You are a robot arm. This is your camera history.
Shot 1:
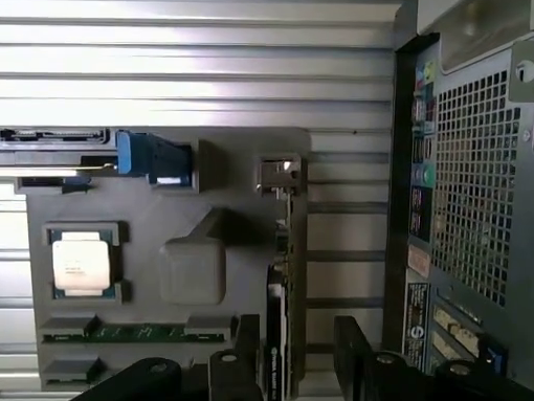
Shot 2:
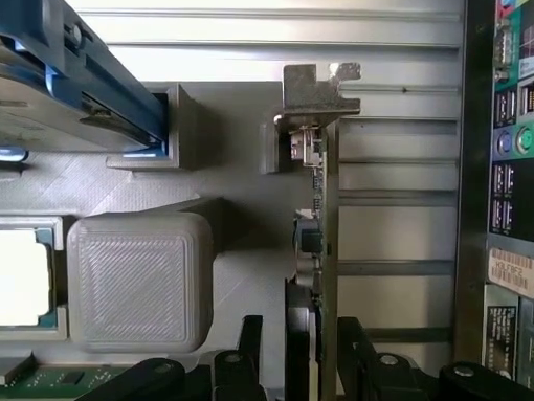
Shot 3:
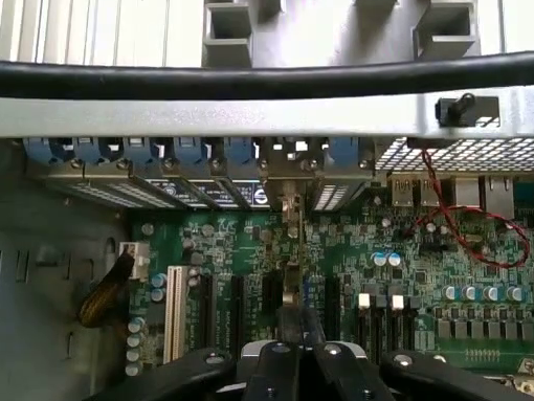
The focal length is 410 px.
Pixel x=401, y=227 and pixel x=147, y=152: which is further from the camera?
pixel x=401, y=227
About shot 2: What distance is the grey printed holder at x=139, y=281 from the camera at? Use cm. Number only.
8.2
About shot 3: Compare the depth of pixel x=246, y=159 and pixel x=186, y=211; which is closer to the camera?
pixel x=246, y=159
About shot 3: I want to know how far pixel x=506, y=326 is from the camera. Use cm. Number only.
25.6
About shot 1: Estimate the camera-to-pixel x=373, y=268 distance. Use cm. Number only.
33.4
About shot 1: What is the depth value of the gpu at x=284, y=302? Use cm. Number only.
25.0
